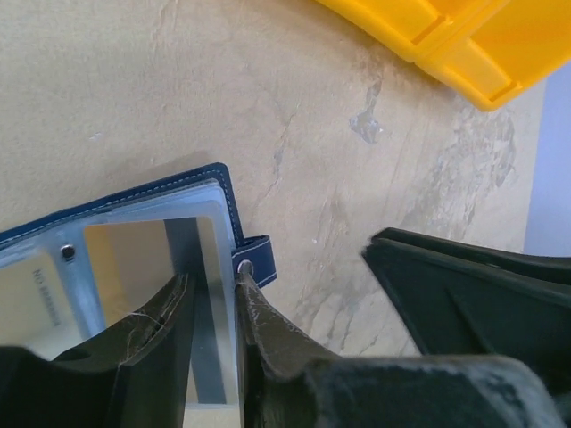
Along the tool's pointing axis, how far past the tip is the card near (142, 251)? Approx. 1.9 cm.
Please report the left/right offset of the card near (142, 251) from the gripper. Probably 3.1 cm left.
